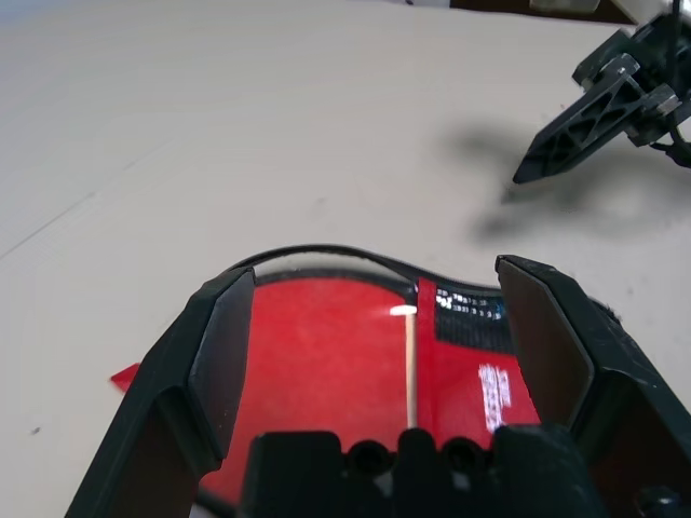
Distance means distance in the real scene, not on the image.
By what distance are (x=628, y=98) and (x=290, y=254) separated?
0.779ft

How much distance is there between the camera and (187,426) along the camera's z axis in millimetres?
79

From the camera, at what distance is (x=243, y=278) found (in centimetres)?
11.5

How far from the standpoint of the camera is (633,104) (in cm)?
25.2

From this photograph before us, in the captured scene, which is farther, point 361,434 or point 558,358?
point 361,434

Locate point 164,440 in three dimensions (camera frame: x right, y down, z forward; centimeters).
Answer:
(-3.2, 3.1, 7.4)

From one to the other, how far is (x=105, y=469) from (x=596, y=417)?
82mm

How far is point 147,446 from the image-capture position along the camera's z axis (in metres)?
0.069

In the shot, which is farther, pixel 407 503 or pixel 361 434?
pixel 361 434

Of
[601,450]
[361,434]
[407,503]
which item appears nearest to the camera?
[407,503]

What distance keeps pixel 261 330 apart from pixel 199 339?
183mm

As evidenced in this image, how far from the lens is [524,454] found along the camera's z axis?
0.060m

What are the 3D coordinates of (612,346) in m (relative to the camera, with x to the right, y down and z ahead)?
(0.049, 0.016, 0.078)

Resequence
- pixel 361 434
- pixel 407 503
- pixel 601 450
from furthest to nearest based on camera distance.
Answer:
1. pixel 361 434
2. pixel 601 450
3. pixel 407 503

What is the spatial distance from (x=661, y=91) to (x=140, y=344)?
34.6 centimetres

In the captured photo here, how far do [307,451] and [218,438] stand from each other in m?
0.032

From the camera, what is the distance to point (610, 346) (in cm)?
7.8

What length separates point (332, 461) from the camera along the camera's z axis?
62mm

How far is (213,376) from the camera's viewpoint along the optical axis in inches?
3.47

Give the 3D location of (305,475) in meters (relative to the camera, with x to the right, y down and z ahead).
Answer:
(-0.006, 0.030, 0.060)

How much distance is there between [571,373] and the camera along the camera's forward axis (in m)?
0.081

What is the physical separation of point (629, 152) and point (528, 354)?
1.304 feet

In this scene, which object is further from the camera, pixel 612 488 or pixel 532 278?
pixel 532 278
